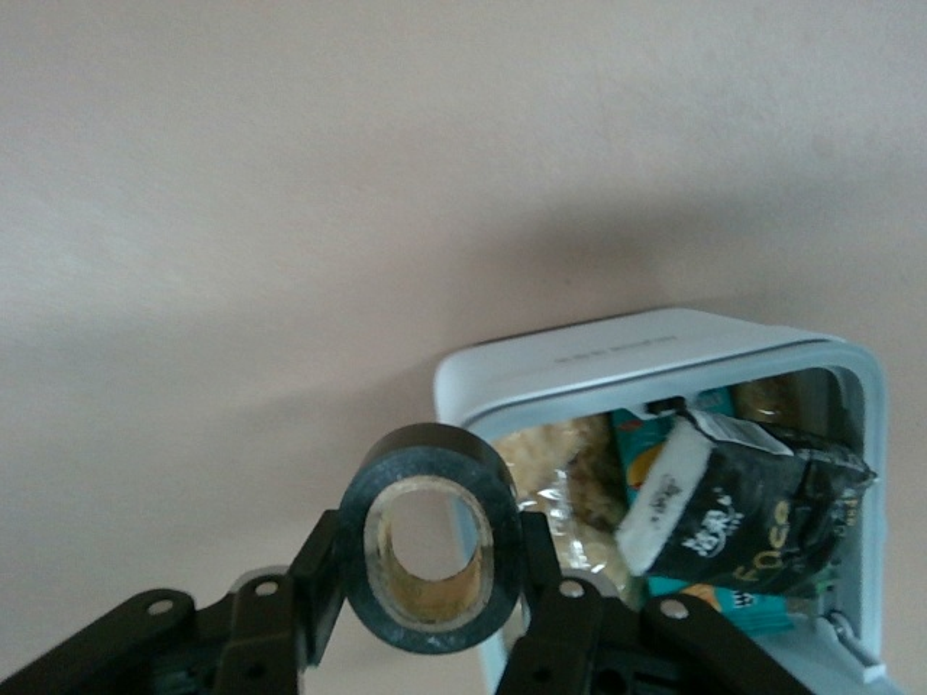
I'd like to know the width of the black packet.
about 3 inches
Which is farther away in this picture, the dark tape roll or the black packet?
the dark tape roll
